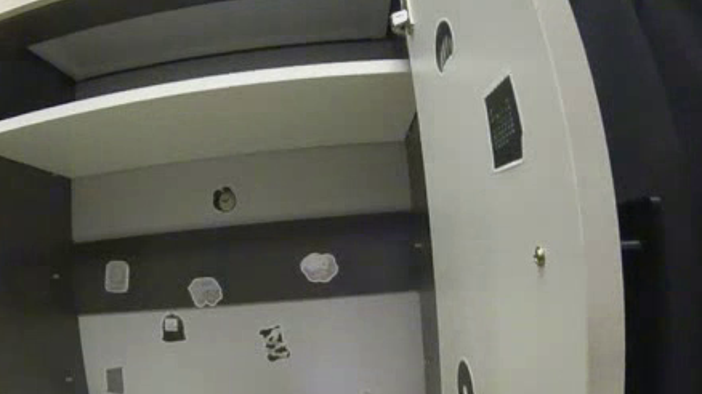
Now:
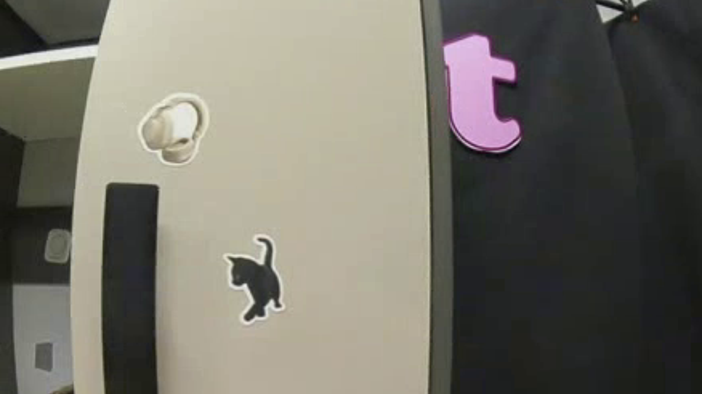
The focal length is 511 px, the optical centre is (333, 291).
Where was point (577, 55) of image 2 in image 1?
[607, 31]
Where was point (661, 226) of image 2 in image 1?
out of view
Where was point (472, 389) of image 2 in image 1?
hidden
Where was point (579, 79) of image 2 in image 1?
[612, 55]
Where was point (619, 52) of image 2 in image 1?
[648, 24]
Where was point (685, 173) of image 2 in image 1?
out of view
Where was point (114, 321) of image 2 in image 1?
moved
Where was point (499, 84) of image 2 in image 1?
hidden
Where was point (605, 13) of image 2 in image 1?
out of view
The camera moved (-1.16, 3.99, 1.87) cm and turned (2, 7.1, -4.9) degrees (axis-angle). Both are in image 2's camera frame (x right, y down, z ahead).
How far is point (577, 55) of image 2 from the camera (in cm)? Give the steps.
Match in image 1: (607, 31)
Lens distortion: too large to triangulate
Estimated depth ~ 96.4 cm
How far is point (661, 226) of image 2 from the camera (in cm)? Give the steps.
Match in image 1: out of view, so can't triangulate
Estimated depth ~ 93.1 cm
